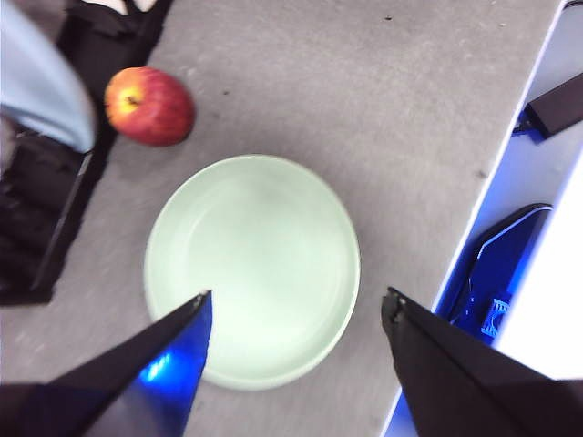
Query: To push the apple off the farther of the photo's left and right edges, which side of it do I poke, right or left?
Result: left
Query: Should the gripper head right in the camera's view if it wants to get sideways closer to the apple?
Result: no
